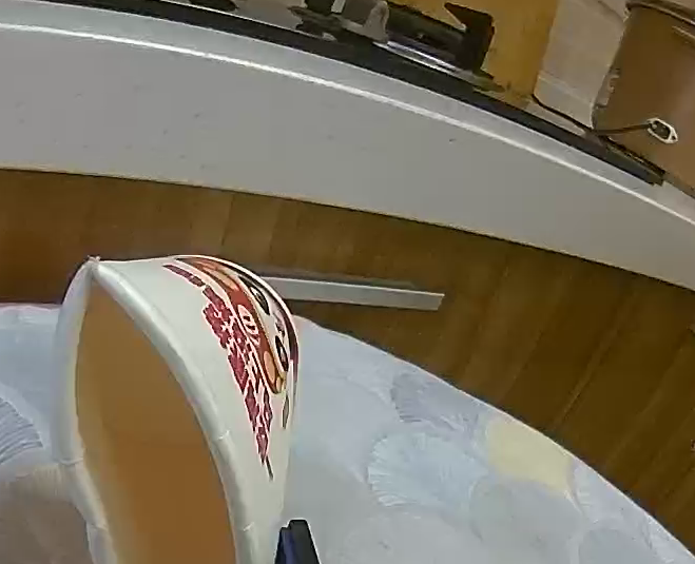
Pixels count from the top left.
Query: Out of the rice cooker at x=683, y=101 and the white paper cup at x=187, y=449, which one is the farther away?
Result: rice cooker
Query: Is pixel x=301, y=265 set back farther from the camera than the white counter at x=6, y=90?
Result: Yes
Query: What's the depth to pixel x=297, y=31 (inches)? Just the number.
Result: 13.2
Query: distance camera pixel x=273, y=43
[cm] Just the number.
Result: 31.1
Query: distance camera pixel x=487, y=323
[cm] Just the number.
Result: 39.6
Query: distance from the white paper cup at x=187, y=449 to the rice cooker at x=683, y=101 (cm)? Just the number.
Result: 87.9
